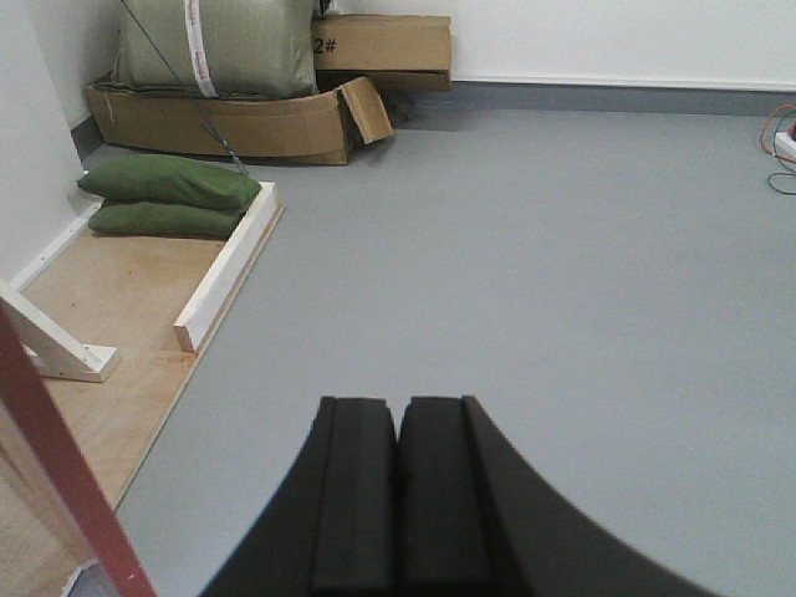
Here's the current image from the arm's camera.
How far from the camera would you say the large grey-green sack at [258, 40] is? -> Approximately 1.94 meters
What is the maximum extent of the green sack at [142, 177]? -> Approximately 0.48 meters
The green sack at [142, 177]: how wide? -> Approximately 0.14 meters
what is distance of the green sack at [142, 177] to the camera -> Approximately 1.73 meters
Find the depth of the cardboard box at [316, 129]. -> Approximately 2.08 meters
